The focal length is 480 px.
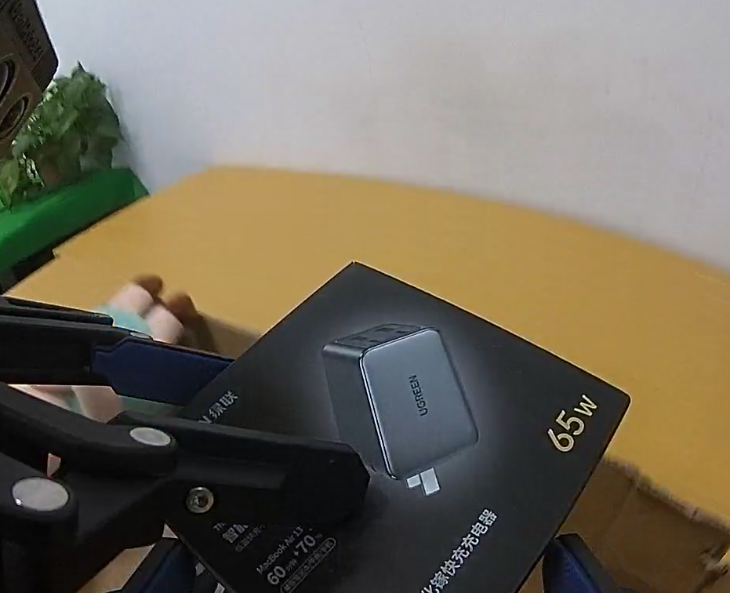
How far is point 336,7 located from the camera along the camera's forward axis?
640 mm

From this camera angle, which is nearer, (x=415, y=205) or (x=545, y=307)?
(x=545, y=307)

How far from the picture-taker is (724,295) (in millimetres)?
455

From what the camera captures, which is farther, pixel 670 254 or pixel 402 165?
pixel 402 165

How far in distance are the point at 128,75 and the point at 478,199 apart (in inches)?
34.19

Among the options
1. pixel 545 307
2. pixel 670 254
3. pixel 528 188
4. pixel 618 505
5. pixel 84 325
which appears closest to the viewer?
pixel 84 325

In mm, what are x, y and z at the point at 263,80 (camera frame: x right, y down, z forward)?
(-173, -390, 786)

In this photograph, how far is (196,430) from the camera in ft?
0.305

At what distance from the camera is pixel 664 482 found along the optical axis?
263 millimetres

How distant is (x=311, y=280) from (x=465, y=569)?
427 millimetres

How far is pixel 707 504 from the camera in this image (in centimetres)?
24.2

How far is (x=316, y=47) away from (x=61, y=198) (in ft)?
2.528

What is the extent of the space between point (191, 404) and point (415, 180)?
0.637 metres

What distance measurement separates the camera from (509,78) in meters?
0.566

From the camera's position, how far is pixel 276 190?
0.776m

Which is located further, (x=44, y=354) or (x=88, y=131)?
(x=88, y=131)

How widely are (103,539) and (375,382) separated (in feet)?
0.267

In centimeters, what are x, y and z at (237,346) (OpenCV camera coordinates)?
(-7.9, 3.0, 29.5)

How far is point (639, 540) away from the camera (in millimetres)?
173

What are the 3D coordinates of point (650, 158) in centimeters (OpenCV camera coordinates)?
(34.4, -18.8, 50.8)

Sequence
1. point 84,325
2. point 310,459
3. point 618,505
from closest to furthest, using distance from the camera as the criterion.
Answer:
point 310,459, point 84,325, point 618,505

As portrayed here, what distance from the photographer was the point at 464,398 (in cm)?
13.1

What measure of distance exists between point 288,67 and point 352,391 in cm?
75.3
